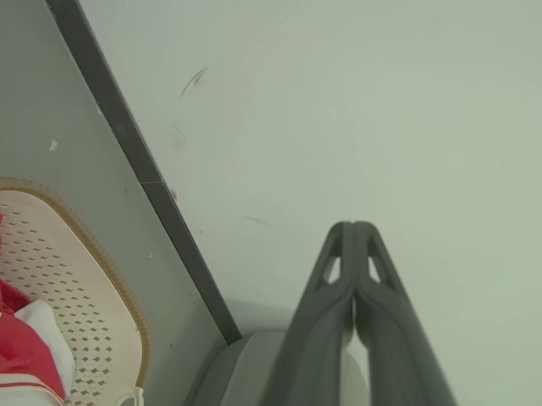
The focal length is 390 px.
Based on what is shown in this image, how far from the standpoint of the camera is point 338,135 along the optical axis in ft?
1.85

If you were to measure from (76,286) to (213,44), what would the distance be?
1.127ft

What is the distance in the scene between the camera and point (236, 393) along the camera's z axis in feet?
2.36

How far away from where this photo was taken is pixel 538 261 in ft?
1.87

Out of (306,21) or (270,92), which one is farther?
(270,92)

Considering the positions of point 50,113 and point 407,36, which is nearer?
point 407,36

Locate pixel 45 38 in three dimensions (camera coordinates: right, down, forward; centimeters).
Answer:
(-30.6, -22.7, 58.1)

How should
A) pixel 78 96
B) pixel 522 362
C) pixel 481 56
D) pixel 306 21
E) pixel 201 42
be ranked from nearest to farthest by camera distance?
1. pixel 481 56
2. pixel 306 21
3. pixel 201 42
4. pixel 78 96
5. pixel 522 362

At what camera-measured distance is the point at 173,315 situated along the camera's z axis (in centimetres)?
80.1

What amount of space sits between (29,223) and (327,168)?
0.37 metres

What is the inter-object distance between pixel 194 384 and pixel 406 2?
79.2 cm

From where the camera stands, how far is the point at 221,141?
639 mm

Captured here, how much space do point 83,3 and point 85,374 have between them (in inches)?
18.99

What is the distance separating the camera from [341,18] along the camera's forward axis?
18.40 inches

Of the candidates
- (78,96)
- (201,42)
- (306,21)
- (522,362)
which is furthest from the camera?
(522,362)

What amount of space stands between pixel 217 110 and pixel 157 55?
11.2 cm

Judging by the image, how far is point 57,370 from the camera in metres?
0.49

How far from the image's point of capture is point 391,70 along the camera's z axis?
0.48 meters

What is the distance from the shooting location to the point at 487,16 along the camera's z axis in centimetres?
40.5

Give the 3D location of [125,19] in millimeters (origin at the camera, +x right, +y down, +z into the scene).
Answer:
(-199, -255, 567)

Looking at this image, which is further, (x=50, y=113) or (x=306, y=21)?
(x=50, y=113)

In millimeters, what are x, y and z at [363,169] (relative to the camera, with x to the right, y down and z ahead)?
(142, -51, 583)

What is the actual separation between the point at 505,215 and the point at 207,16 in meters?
0.52
